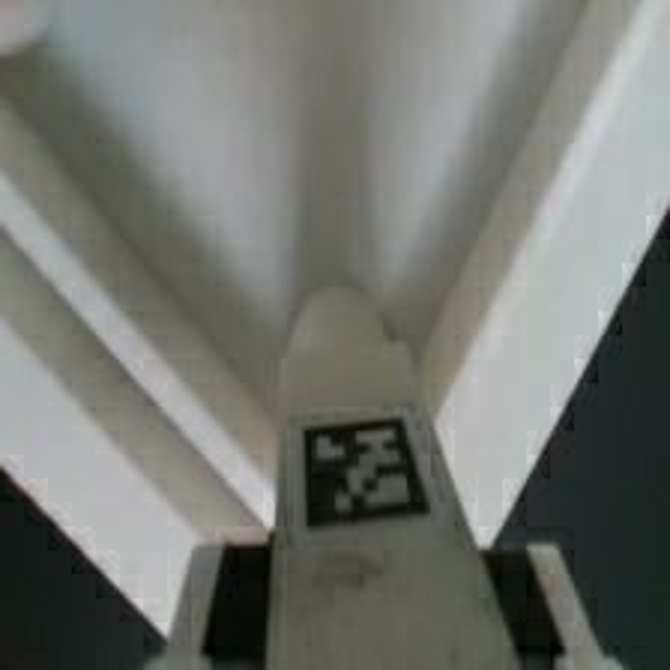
how far apart the surface at (611, 539) and the surface at (393, 97)
[mm] Number only.
115

Which is more close to camera, the surface at (234, 142) or the surface at (611, 539)?
surface at (234, 142)

What is the distance between the camera and the surface at (64, 471), in mm? Number only.
119

Camera distance of the surface at (186, 52), in mm? Number only.
128

How much distance lies between the surface at (16, 387) and the surface at (291, 43), point to point, in mm? Number only.
85

Give an estimate of the distance between the surface at (186, 52) and the surface at (234, 142). [mm] Number only.
18

Checking: how far is the surface at (291, 43) from my camera right now, in mm? Number only.
129

How far away from the viewer does the surface at (393, 97) sit, in mm? Number only.
133

